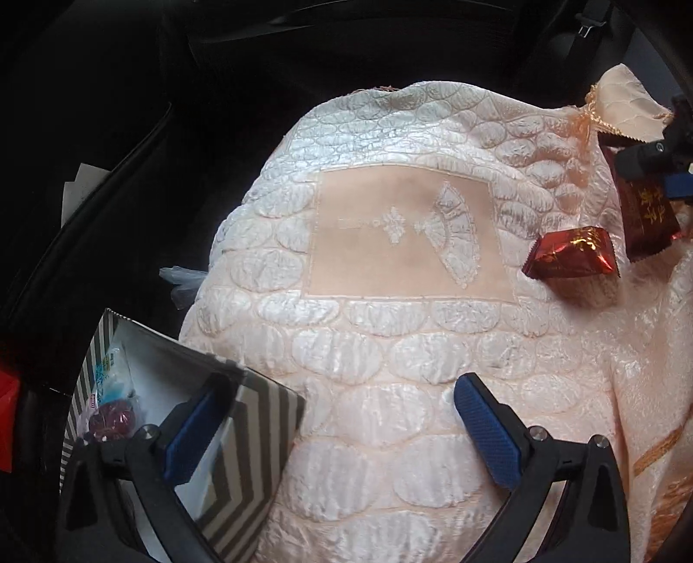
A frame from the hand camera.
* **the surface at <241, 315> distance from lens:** 143 mm
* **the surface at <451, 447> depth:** 85 mm
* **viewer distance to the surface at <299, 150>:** 250 mm
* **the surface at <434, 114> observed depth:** 238 mm
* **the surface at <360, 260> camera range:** 155 mm
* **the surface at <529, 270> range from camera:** 156 mm
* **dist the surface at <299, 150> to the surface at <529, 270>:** 245 mm
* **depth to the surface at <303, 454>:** 89 mm
